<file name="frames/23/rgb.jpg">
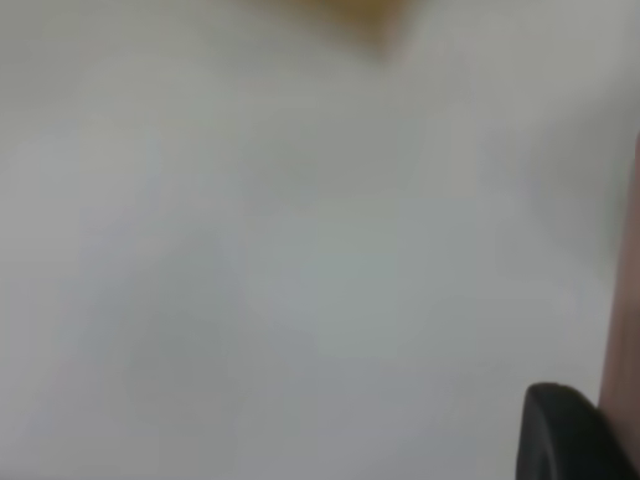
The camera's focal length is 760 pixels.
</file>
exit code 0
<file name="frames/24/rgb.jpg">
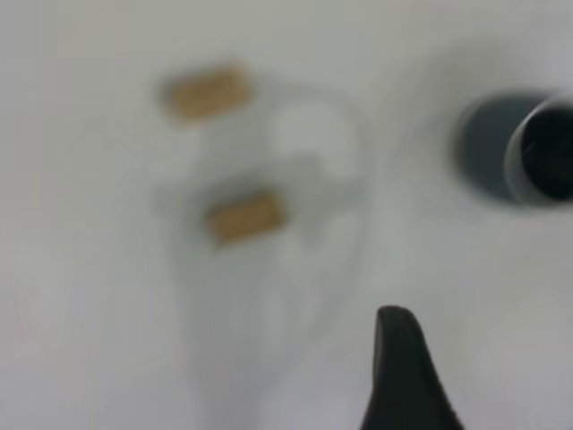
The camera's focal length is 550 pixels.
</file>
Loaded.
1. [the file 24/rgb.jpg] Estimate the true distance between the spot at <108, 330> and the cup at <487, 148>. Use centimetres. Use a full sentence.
The actual distance between the spot at <108, 330> and the cup at <487, 148> is close to 33.6cm.
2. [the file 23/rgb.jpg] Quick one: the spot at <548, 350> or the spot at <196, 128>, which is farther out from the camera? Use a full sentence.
In terms of distance to the camera, between the spot at <196, 128> and the spot at <548, 350> the larger belongs to the spot at <548, 350>.
